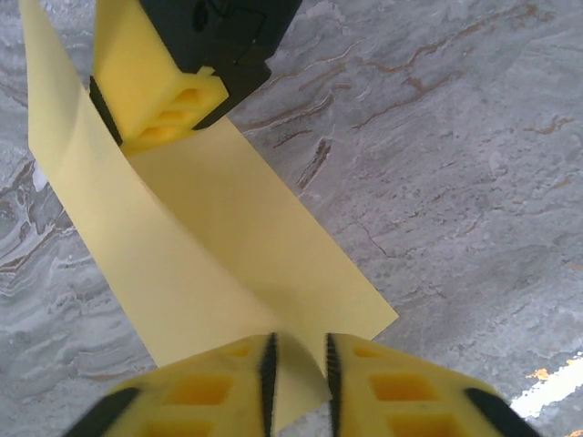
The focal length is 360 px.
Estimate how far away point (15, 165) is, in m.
0.20
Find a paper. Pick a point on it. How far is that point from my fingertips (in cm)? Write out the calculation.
Where the fingertips would meet: pixel (301, 353), depth ≈ 9.3 cm
Paper: pixel (211, 257), depth ≈ 15.9 cm
Forward = object depth − fingertip depth = 15.9 − 9.3 = 6.6 cm
Right of the fingertips ≈ -3.9 cm
Down from the fingertips ≈ -1.8 cm
Total distance = √(forward² + right² + down²) = √(6.6² + (-3.9)² + (-1.8)²) = 7.9 cm
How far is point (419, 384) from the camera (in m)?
0.07
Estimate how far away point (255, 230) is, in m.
0.16
